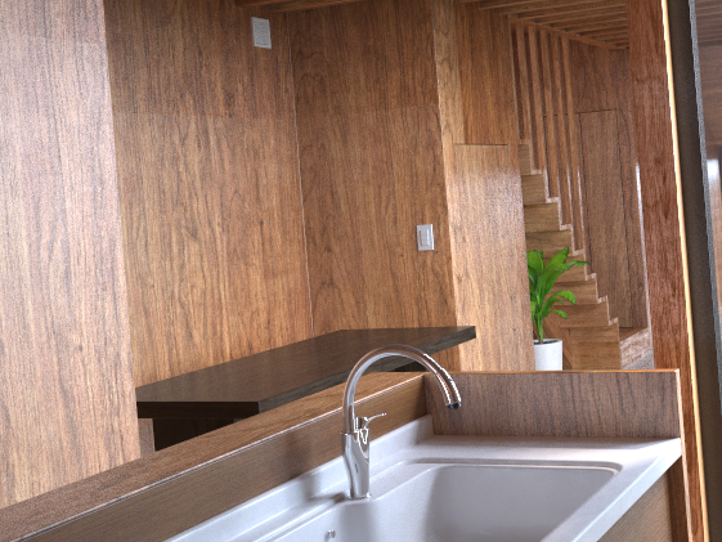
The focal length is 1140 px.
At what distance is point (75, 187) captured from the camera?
9.19 feet

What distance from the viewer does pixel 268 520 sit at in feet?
6.40

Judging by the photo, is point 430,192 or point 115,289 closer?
point 115,289

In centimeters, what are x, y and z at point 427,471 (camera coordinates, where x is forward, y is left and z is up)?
(223, -13, -39)

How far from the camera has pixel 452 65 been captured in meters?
5.67

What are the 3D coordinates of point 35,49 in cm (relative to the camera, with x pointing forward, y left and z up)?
(270, 74, 51)

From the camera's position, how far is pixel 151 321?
4.94 m

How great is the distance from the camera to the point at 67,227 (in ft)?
9.11

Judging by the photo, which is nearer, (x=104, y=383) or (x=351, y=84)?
(x=104, y=383)

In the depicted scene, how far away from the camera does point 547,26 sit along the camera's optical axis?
272 inches

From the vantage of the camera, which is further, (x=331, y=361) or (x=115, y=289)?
(x=331, y=361)

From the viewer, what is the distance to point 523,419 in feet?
7.82

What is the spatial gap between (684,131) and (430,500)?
1.31m

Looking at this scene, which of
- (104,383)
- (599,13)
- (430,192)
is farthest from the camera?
(599,13)

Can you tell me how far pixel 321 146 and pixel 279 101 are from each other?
0.31 metres

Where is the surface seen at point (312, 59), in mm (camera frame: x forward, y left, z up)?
(5861, 250, 1082)

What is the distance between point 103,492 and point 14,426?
39.1 inches

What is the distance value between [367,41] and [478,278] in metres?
1.32

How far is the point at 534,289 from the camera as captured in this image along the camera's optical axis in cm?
679

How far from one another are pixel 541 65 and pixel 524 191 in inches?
89.7

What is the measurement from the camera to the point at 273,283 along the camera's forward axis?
5.72 meters

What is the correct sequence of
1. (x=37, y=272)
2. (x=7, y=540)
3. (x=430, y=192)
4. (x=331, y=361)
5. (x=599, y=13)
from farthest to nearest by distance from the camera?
(x=599, y=13) → (x=430, y=192) → (x=331, y=361) → (x=37, y=272) → (x=7, y=540)

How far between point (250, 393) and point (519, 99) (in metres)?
5.34
